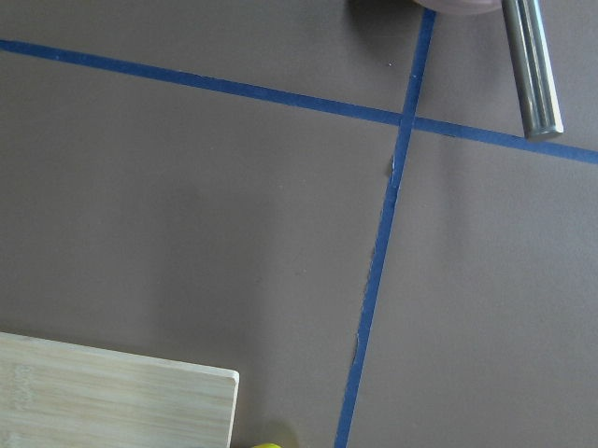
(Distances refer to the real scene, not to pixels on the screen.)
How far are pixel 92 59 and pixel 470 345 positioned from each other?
0.389m

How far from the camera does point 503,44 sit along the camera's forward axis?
34.6 centimetres

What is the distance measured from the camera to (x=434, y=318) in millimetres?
356

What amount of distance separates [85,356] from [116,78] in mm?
226

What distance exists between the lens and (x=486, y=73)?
347mm

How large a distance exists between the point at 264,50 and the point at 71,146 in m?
0.177

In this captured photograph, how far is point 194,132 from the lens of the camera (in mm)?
353

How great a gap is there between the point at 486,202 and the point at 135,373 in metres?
0.315

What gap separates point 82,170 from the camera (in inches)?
14.02

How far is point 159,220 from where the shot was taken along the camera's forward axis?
35.7 cm

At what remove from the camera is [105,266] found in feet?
1.177

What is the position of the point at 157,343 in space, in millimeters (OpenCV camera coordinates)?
(-119, 100, 360)

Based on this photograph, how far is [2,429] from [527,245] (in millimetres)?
452

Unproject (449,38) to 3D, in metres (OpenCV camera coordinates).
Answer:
(0.120, -0.148, 0.347)

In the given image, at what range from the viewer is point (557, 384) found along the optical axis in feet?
1.169

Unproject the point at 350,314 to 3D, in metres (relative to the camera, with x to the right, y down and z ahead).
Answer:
(0.042, 0.076, 0.356)

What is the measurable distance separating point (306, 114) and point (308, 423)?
25.6cm

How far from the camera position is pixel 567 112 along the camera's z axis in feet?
1.141
